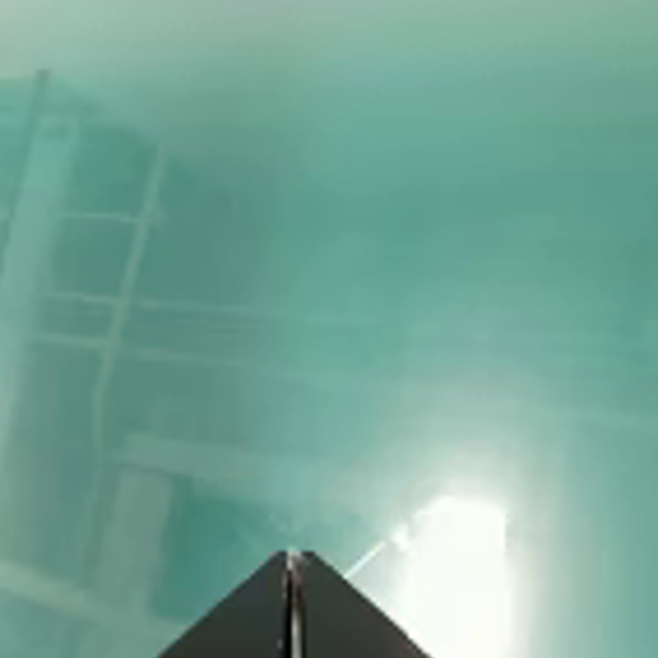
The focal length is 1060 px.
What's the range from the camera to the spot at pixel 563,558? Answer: Approximately 38.2 centimeters.
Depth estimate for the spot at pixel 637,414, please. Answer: It's about 38.5 centimeters away.
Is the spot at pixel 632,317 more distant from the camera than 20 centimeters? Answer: Yep.
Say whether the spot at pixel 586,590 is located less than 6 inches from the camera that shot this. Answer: Nope.
